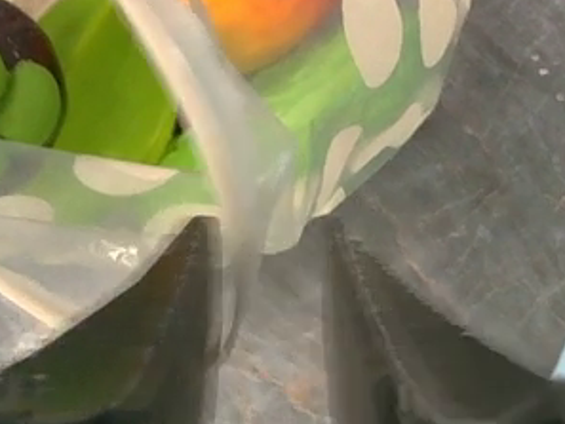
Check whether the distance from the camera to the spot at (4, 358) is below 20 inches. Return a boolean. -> True
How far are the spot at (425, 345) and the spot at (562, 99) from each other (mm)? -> Best guess: 292 millimeters.
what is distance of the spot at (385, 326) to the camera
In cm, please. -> I'd estimate 9.3 centimeters.
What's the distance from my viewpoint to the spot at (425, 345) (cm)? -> It's about 8.8 centimeters away.
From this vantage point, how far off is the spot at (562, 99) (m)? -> I'd say 0.352 meters.
